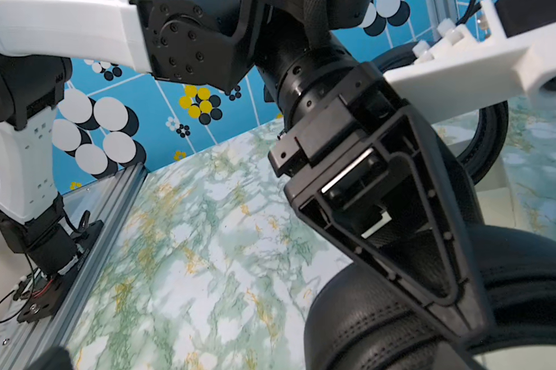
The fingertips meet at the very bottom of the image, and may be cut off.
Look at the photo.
Compute the distance between the fingertips and the belt at column 370, row 343.
A. 51.3 cm
B. 13.7 cm
C. 7.0 cm
D. 26.5 cm

C

